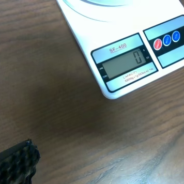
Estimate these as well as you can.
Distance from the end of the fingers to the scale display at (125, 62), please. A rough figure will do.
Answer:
about 5 inches
